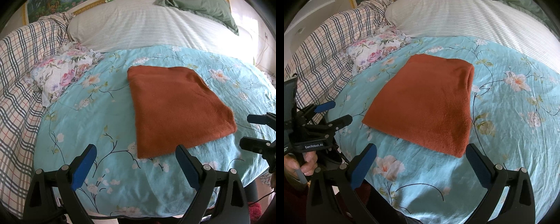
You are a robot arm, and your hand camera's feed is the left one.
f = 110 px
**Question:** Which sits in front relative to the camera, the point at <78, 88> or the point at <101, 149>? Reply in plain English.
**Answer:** It's the point at <101, 149>.

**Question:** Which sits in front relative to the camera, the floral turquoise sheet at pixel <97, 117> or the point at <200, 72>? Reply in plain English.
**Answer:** It's the floral turquoise sheet at pixel <97, 117>.

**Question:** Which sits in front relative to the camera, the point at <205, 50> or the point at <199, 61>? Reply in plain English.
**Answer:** It's the point at <199, 61>.

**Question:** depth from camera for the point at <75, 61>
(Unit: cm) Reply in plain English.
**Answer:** 44.9 cm from the camera.

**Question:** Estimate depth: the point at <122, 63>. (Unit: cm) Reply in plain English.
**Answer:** Depth: 46.9 cm.

